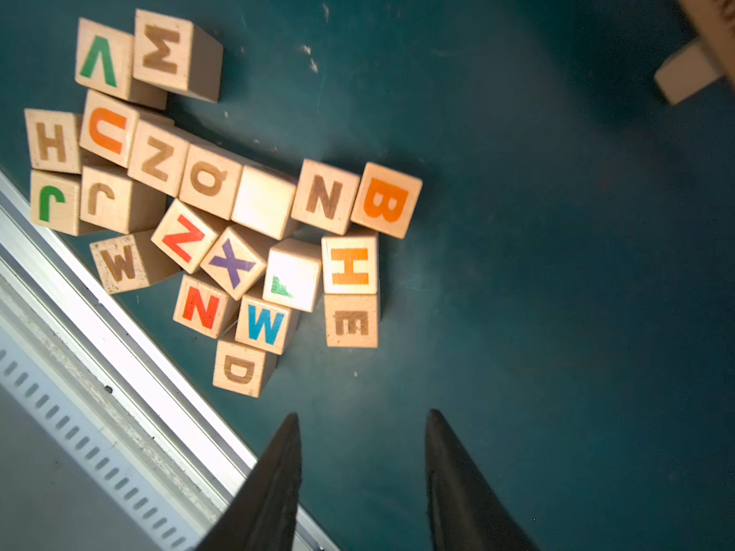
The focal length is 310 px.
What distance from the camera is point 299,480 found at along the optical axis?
99 millimetres

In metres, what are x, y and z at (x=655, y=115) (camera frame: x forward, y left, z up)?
(0.167, -0.151, 0.078)

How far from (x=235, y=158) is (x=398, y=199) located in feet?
0.305

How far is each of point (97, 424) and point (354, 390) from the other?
0.206m

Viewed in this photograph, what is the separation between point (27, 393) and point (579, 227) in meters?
0.408

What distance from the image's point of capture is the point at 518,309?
19.6cm

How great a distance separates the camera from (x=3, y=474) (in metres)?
0.254

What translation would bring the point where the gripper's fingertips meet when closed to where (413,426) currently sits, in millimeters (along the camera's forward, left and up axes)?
(124, -31, -50)

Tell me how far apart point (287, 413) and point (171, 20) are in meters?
0.227

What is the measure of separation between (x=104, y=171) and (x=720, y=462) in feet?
1.332

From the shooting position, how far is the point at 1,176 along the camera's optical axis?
19.5 centimetres

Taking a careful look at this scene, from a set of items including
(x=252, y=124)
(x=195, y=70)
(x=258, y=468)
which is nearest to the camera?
(x=258, y=468)

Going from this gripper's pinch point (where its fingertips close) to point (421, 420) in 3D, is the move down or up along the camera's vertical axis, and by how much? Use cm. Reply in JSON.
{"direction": "down", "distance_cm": 4.5}

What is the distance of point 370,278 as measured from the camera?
0.167 meters

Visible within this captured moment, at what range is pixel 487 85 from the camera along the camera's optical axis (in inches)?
6.61

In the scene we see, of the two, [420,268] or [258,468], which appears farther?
[420,268]

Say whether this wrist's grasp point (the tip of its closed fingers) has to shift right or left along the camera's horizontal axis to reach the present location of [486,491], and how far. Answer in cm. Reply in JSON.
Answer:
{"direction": "right", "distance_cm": 2.5}

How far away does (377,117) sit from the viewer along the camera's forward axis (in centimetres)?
17.5

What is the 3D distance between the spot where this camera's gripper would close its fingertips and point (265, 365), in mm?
111

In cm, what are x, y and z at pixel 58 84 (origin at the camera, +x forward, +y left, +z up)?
(18.0, 19.3, 11.1)

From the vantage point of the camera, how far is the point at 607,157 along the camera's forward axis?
17.3cm

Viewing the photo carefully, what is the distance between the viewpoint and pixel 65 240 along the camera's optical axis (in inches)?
8.02

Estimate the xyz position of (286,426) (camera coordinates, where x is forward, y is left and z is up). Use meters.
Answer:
(0.089, 0.023, -0.040)

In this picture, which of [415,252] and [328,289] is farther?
[415,252]

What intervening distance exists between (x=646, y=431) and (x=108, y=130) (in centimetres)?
35.9

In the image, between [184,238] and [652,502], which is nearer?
[184,238]

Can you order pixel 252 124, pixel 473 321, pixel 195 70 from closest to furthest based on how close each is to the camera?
pixel 195 70 → pixel 252 124 → pixel 473 321
